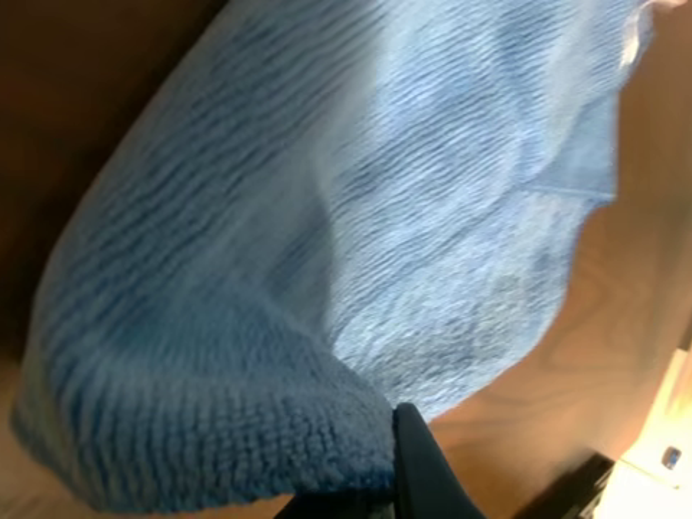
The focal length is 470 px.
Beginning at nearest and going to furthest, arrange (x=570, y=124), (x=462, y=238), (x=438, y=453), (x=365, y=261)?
(x=438, y=453) < (x=365, y=261) < (x=462, y=238) < (x=570, y=124)

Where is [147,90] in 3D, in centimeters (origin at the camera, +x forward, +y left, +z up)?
(8.7, 3.6, 3.1)

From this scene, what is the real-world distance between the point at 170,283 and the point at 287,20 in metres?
0.058

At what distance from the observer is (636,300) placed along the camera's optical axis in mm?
456

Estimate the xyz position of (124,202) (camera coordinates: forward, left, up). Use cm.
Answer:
(8.7, 4.0, 1.0)

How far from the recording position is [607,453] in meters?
0.663

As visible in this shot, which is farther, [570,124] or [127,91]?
[570,124]

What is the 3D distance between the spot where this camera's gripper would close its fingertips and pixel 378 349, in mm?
61

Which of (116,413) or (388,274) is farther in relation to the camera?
(388,274)

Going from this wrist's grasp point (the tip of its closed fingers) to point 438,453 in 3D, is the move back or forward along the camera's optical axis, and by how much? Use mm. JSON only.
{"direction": "back", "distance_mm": 25}

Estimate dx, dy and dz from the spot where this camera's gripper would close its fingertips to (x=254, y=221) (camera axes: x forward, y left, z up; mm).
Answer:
(14, 27, 43)

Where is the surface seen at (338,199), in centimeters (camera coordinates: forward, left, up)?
(12.7, 0.2, 1.6)

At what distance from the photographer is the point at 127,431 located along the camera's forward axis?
8.1 cm

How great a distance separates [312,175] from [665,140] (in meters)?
0.348

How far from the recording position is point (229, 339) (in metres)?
0.103

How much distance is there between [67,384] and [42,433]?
10 millimetres

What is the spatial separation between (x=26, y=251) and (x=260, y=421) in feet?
0.162

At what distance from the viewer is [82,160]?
84 millimetres

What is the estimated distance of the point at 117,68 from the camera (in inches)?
3.27

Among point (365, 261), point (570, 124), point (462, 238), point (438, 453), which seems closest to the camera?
point (438, 453)

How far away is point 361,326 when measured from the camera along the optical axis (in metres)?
0.147

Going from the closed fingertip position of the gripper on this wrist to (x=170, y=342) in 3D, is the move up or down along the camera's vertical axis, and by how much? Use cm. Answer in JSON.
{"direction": "up", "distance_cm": 1.7}

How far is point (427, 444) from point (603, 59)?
7.32 inches

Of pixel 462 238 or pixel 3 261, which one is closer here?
pixel 3 261

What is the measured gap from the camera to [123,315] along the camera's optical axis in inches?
3.64

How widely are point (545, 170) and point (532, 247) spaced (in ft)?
0.113

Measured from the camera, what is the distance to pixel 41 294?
3.31 inches
